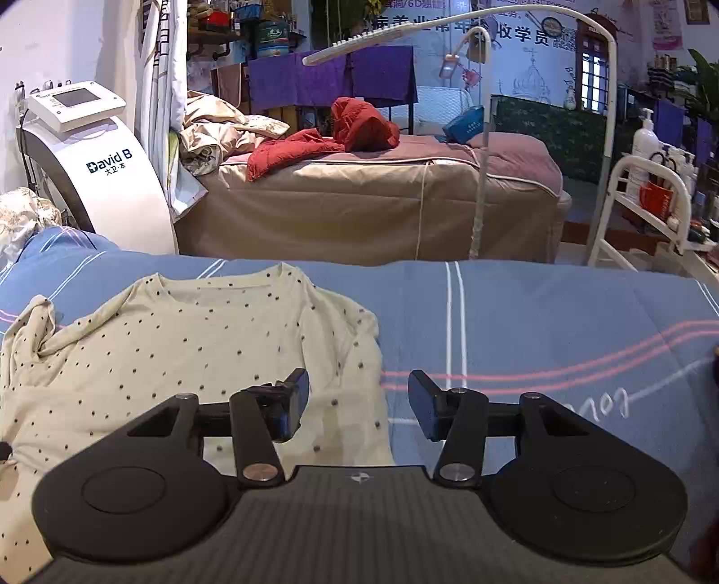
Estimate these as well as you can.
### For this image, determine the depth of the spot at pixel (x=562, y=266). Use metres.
Around 0.338 metres.

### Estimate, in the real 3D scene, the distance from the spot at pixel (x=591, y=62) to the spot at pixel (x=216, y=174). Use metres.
Close to 4.071 metres.

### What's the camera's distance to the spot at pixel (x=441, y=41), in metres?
2.643 metres, roughly.

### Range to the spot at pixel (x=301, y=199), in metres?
The spot at pixel (x=301, y=199) sits about 1.010 metres away.

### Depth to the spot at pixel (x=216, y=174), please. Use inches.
Roughly 40.5 inches.

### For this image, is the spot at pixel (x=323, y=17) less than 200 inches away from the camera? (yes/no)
Yes

